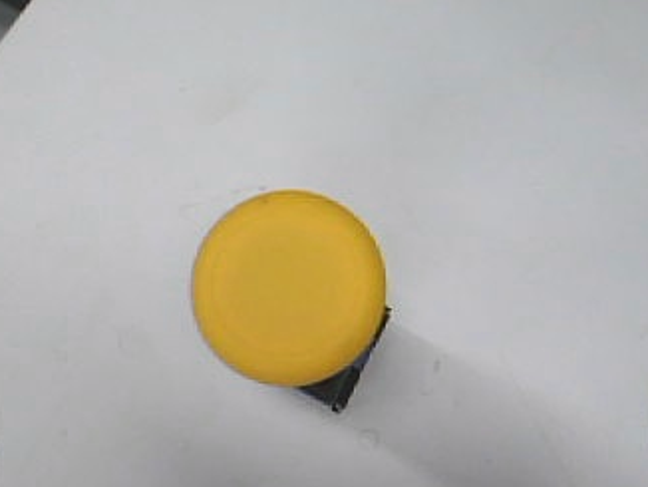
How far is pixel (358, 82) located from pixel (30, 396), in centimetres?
approx. 12.4 cm

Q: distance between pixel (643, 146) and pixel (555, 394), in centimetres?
approx. 7.4 cm

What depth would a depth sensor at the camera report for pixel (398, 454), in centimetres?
approx. 25.2 cm

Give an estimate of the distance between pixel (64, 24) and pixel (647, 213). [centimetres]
approx. 17.6 cm

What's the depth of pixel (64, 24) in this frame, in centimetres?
approx. 28.6 cm

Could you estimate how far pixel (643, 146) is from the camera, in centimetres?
approx. 27.2 cm

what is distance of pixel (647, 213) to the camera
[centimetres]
approx. 26.7 cm

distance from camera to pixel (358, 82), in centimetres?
approx. 27.9 cm

